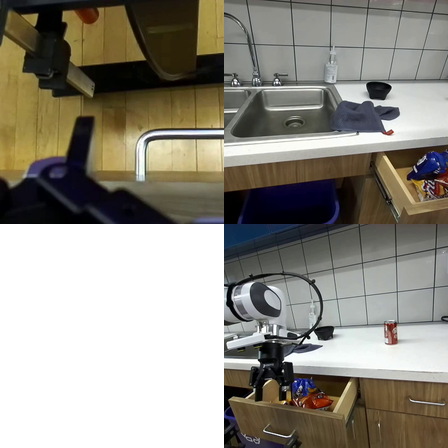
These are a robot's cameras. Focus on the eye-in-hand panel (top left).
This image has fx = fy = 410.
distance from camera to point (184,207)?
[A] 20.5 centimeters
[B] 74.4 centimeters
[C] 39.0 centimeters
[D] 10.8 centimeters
[A]

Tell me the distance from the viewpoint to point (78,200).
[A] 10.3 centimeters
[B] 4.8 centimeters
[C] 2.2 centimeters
[A]

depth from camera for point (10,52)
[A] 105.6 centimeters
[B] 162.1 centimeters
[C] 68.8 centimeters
[A]

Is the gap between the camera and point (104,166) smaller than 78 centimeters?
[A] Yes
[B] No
[B]

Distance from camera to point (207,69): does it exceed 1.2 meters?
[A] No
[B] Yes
[A]

